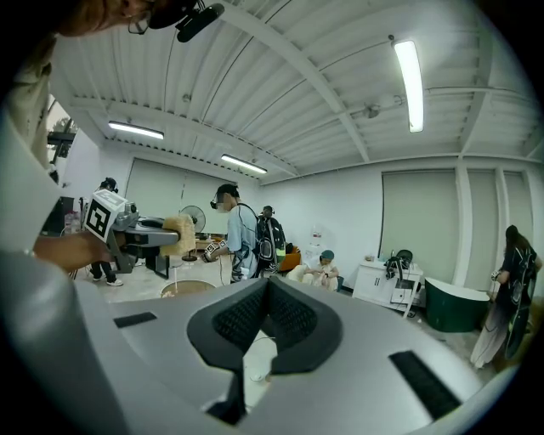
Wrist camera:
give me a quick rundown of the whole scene A fisheye view of a white room with a corrugated ceiling and fluorescent lights, with a grey gripper with black jaws in the foreground. Several people are standing or sitting around, some wearing backpacks, and another handheld device with a square black-and-white marker is on the left. A white cabinet and a dark green tub are on the right.
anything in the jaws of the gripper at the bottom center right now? No, it looks empty.
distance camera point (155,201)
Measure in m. roughly 3.20 metres
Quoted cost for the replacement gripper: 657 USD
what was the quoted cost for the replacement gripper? 657 USD
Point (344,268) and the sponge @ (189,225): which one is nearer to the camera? the sponge @ (189,225)
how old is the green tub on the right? Can't tell its age from the photo.
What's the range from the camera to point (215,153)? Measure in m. roughly 3.20 metres
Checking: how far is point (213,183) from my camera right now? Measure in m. roughly 4.32 metres
